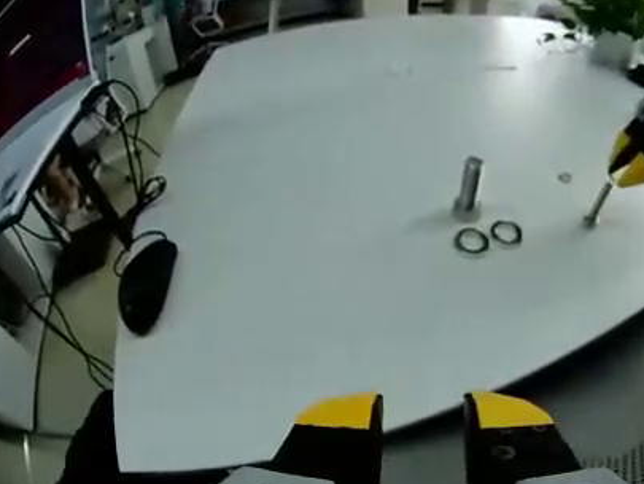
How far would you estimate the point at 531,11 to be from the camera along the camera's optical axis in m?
2.65

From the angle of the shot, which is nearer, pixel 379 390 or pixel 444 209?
pixel 379 390

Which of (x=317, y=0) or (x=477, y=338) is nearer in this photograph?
(x=477, y=338)

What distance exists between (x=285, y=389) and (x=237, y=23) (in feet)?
18.15

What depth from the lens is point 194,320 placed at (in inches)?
12.39

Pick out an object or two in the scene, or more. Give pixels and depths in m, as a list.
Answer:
- threaded stud (600, 202): 0.263 m

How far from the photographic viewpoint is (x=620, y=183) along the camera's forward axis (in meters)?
0.23

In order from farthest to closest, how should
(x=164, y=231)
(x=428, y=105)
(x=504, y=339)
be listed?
(x=428, y=105), (x=164, y=231), (x=504, y=339)

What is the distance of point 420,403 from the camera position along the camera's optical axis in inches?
8.83

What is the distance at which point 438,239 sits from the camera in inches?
12.61

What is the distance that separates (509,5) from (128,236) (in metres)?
3.89

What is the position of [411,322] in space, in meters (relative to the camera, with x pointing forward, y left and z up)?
(0.270, -0.073, -0.068)

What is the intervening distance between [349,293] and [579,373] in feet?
0.71

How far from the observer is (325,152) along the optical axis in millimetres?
452

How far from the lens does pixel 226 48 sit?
39.91 inches

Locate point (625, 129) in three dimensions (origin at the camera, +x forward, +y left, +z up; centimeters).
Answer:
(22.1, -29.5, 12.0)

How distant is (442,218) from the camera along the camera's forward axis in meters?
0.34

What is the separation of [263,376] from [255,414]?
0.03 m
